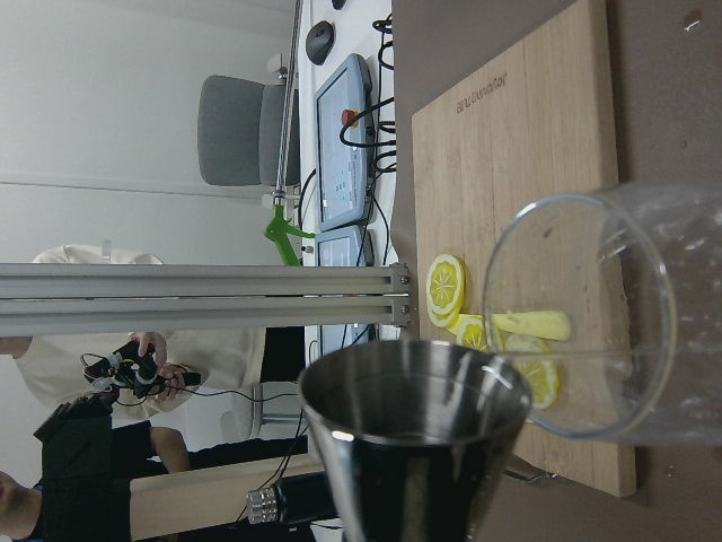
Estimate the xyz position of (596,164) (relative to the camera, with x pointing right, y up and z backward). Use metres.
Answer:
(0.153, 0.072, -0.343)

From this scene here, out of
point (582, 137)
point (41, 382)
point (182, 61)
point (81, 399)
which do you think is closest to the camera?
point (582, 137)

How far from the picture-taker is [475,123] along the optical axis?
460 millimetres

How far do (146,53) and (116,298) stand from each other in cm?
232.3

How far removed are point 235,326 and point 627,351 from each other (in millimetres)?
405

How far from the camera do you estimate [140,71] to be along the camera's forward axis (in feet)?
7.83

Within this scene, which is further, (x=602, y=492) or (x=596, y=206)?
(x=602, y=492)

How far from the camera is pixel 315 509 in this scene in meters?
0.83

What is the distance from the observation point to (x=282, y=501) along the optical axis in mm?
812

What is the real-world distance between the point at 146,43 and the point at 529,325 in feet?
8.86

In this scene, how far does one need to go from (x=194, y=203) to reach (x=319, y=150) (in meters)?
1.50

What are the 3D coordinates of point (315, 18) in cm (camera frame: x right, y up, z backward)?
(-10.7, 59.0, -121.2)

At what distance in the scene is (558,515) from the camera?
39.5 centimetres

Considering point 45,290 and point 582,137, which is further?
point 45,290

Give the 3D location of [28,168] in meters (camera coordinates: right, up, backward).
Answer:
(-1.384, 0.438, -2.174)

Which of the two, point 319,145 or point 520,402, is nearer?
point 520,402

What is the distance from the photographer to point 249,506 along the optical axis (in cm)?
81.6

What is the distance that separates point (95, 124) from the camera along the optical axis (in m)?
2.29

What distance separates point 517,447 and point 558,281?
29.0 cm

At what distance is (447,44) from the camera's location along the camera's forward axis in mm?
532

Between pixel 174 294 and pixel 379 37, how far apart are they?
627mm

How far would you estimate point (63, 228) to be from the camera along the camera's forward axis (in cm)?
220.9

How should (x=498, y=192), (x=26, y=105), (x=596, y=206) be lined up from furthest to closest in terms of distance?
(x=26, y=105) → (x=498, y=192) → (x=596, y=206)
